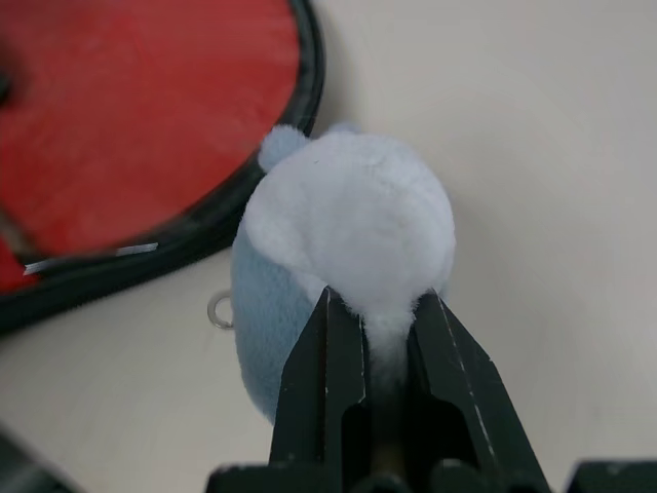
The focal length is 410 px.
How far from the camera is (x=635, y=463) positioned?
0.174 feet

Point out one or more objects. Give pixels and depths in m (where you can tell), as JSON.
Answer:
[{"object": "small plush toy", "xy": [348, 221], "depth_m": 0.081}, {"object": "metal ring", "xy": [220, 308]}]

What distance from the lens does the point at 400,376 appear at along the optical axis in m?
0.071

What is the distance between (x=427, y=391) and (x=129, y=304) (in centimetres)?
16.3

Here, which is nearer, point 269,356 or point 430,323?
point 430,323

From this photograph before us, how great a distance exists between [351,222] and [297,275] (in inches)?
0.83

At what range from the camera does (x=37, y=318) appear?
17.9 centimetres

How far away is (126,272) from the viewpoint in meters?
0.181

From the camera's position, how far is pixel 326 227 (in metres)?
0.085

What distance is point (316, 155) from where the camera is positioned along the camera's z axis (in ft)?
0.312

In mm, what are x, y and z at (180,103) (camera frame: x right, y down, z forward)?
(-70, -70, 198)

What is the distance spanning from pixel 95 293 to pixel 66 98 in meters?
0.095

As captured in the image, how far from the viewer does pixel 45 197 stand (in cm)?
18.0

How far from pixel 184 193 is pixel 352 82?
0.107 m

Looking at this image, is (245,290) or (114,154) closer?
(245,290)

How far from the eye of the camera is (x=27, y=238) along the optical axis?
175 mm

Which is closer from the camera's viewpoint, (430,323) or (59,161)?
(430,323)

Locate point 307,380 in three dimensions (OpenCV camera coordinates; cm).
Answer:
(-0.2, 2.1, 6.5)
